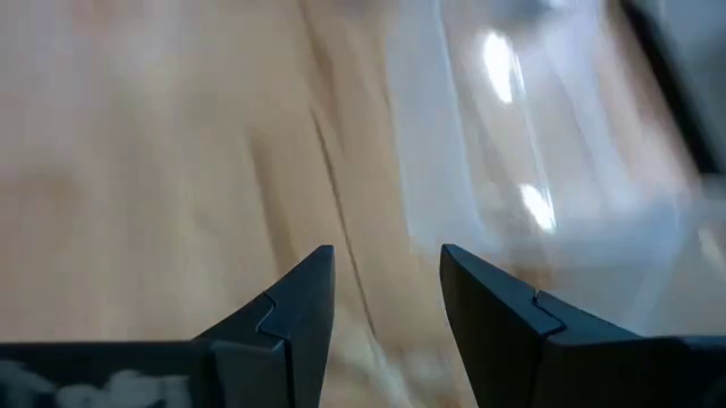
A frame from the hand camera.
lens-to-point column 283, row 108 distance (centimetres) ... 23.7
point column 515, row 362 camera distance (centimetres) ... 7.2
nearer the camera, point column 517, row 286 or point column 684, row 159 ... point column 517, row 286
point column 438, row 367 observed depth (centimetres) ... 22.2
